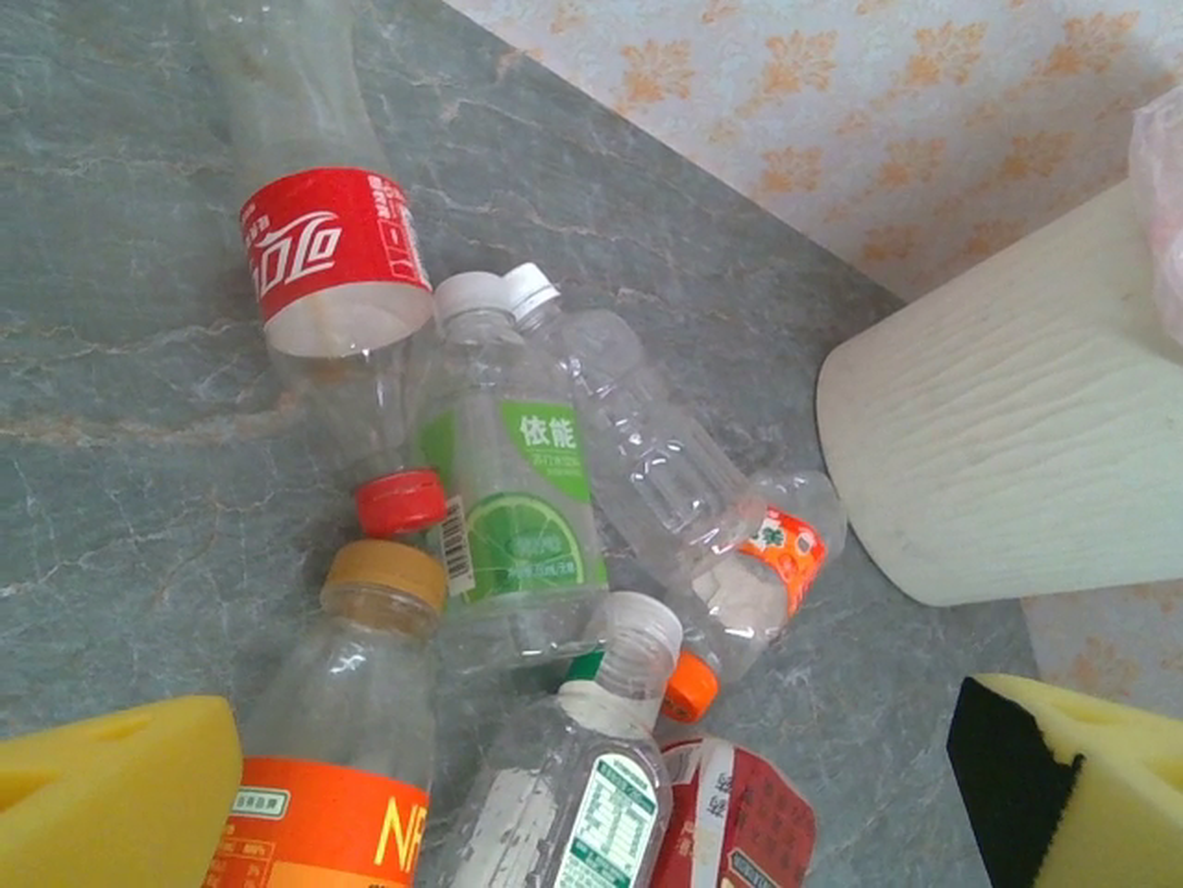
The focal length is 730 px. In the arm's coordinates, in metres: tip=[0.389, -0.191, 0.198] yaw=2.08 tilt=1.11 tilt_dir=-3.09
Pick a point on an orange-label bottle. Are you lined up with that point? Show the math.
Orange-label bottle: pixel (309, 824)
Going straight down, the gripper lands at: (251, 766)
Error right in the image ≈ 0.015 m
Error up in the image ≈ -0.013 m
Image right, in the arm's axes = (cos(yaw), sin(yaw)) = (cos(2.08), sin(2.08)) = (-0.487, 0.873)
Image up, in the arm's axes = (-sin(yaw), cos(yaw)) = (-0.873, -0.487)
Move = error right × image right + error up × image up = 0.015 × (-0.487, 0.873) + (-0.013) × (-0.873, -0.487) = (0.004, 0.019) m
New position = tip + move = (0.389, -0.191) + (0.004, 0.019) = (0.393, -0.172) m
Distance to move = √(0.004² + 0.019²) = 0.019 m
Lined up (within 0.02 m)? 0.019 < 0.02, so yes
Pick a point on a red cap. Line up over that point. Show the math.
Red cap: pixel (403, 500)
Going straight down, the gripper lands at: (251, 766)
Error right in the image ≈ 0.035 m
Error up in the image ≈ 0.085 m
Image right, in the arm's axes = (cos(yaw), sin(yaw)) = (cos(2.08), sin(2.08)) = (-0.487, 0.873)
Image up, in the arm's axes = (-sin(yaw), cos(yaw)) = (-0.873, -0.487)
Move = error right × image right + error up × image up = 0.035 × (-0.487, 0.873) + 0.085 × (-0.873, -0.487) = (-0.091, -0.011) m
New position = tip + move = (0.389, -0.191) + (-0.091, -0.011) = (0.298, -0.202) m
Distance to move = √((-0.091)² + (-0.011)²) = 0.092 m
Lined up already (within 0.02 m)? 0.092 ≥ 0.02, so no
